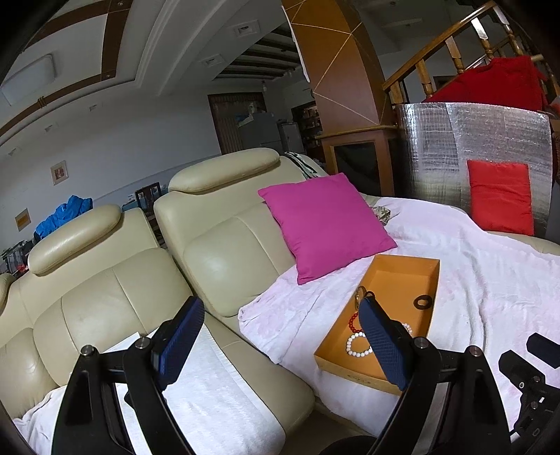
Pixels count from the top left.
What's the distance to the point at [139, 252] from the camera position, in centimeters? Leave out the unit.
71.6
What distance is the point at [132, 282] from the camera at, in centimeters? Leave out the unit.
59.4
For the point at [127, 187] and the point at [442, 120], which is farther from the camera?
point at [127, 187]
